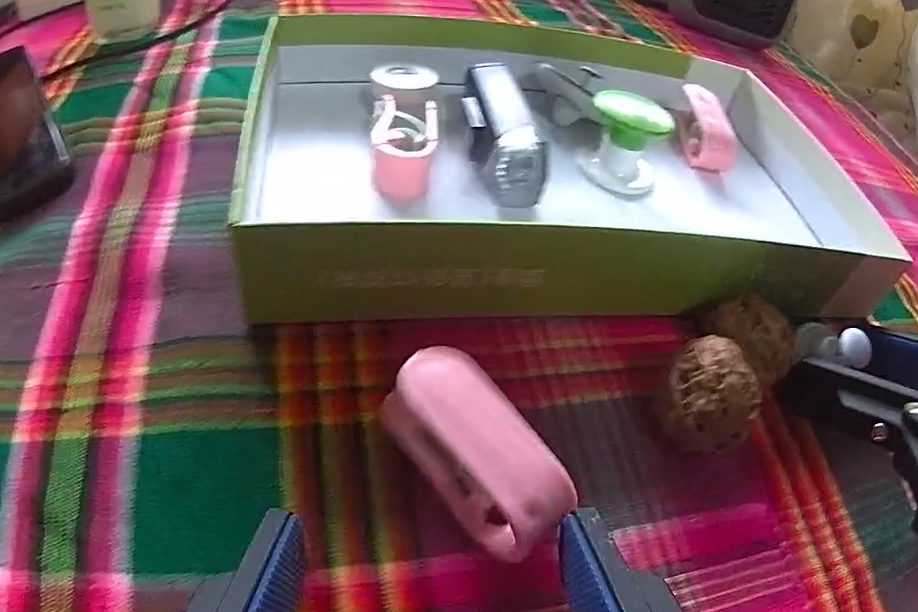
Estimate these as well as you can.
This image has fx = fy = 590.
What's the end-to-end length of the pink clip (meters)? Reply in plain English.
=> Physically, the pink clip is about 0.048 m in length.
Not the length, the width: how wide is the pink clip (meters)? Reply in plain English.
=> The pink clip measures 0.025 m across.
